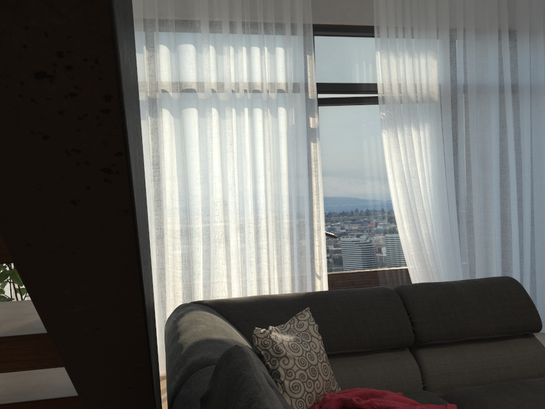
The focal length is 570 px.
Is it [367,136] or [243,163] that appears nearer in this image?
[243,163]

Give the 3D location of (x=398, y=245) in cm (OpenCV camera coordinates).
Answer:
(104, 33, 464)

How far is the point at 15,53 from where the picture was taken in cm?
30

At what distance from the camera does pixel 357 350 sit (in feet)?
7.94

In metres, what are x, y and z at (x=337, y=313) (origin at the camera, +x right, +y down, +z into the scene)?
(0.29, 0.48, 2.48)

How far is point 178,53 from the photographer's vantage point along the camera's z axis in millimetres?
4019

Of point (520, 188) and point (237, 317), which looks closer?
point (237, 317)

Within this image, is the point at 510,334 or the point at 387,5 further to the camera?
the point at 387,5

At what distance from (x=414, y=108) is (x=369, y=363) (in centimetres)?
235

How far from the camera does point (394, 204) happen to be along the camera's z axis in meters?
4.13

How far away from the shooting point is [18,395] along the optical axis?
1059 mm

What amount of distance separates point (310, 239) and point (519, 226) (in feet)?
5.69

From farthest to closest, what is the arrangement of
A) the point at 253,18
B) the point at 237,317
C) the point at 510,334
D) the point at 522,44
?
the point at 522,44
the point at 253,18
the point at 510,334
the point at 237,317

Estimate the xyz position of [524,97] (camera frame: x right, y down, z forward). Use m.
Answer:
(1.99, -0.85, 4.44)

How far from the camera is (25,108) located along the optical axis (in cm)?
33

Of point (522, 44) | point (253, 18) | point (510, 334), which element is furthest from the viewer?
point (522, 44)

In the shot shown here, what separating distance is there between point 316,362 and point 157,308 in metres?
1.93

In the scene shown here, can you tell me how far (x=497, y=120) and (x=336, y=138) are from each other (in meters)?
1.26

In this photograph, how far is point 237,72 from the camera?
3990 millimetres

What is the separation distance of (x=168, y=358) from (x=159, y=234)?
1.99 metres

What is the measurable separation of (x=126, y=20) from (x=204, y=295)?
362 centimetres

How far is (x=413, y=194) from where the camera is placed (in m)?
4.14

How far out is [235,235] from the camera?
397cm
